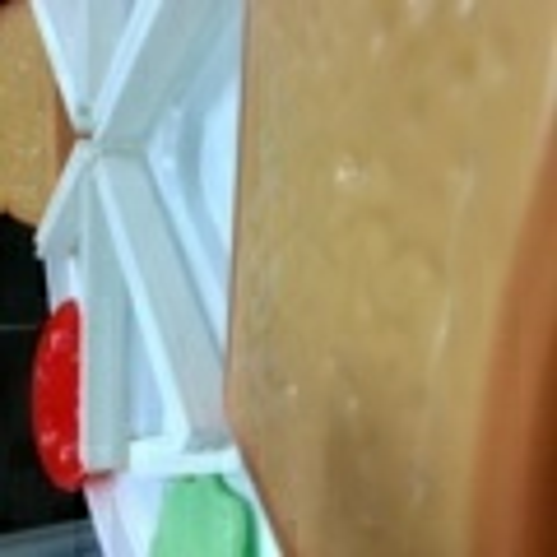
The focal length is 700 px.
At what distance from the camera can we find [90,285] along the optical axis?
18.0 centimetres

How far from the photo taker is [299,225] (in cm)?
7.7

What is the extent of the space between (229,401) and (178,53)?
0.220 feet

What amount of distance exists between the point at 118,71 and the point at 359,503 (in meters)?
0.114

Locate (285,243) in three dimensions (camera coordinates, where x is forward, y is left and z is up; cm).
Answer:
(8.2, 0.2, 0.7)

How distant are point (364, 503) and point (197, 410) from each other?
63 millimetres

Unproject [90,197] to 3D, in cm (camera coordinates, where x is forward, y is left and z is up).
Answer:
(17.4, 5.2, 2.5)

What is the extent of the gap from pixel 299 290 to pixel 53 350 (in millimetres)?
206

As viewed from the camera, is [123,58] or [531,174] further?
[123,58]

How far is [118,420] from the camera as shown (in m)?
0.193

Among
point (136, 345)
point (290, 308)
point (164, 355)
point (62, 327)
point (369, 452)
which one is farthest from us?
point (62, 327)

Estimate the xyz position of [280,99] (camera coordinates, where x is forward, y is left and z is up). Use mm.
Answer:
(84, 2, 24)

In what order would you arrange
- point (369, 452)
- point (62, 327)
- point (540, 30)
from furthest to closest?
point (62, 327) → point (369, 452) → point (540, 30)

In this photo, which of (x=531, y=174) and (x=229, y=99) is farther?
(x=229, y=99)

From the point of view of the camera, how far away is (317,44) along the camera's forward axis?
0.071 m

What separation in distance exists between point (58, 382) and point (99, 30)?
0.140 metres

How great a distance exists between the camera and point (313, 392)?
2.89 inches

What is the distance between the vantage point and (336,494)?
2.66 inches

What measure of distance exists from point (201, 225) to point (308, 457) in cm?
8.5

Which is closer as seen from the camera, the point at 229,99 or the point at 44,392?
the point at 229,99

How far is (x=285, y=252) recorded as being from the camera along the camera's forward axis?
82 millimetres

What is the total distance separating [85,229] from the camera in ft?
0.580

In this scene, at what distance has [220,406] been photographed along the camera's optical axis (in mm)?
122
